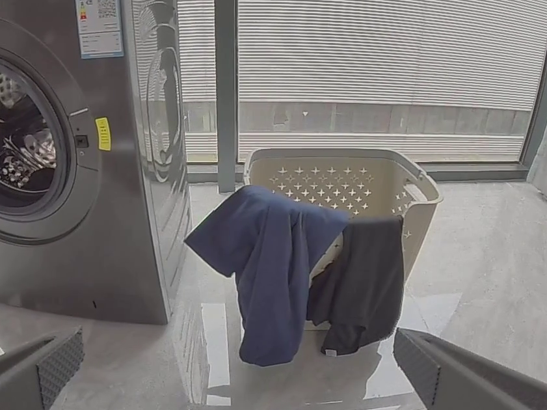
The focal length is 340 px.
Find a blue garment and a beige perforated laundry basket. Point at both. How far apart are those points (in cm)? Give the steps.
Blue garment: at (261, 237), depth: about 54.9 cm
Beige perforated laundry basket: at (361, 181), depth: about 80.5 cm
Difference across the image: about 28.3 cm
Depth difference = 80.5 - 54.9 = 25.6 cm
Distance = sqrt(difference across the image^2 + depth difference^2) = sqrt(28.3^2 + 25.6^2) = 38.2 cm
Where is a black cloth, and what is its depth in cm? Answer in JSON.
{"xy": [356, 293], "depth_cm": 58.2}
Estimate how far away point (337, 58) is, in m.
1.22
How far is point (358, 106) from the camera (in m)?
1.30
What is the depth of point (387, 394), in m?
0.55
